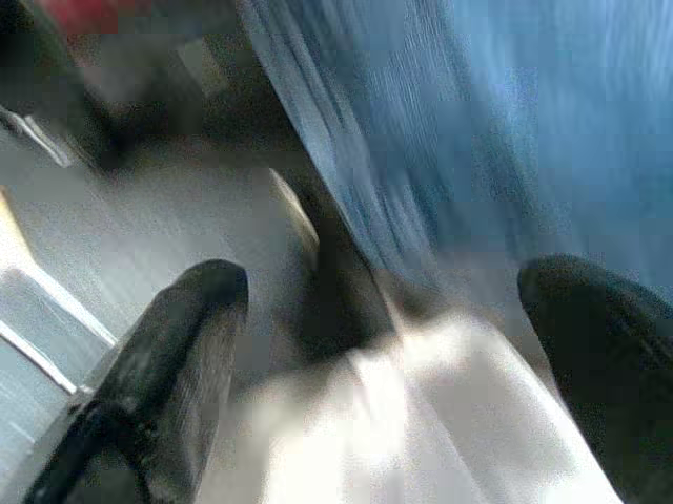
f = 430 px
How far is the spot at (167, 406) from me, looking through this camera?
5.8 centimetres
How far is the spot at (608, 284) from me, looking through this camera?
7.7 centimetres
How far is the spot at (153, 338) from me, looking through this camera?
6.3 centimetres
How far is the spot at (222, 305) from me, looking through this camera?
8.1 centimetres
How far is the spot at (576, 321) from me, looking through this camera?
7.9 centimetres
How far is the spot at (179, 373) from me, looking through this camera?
6.1 centimetres
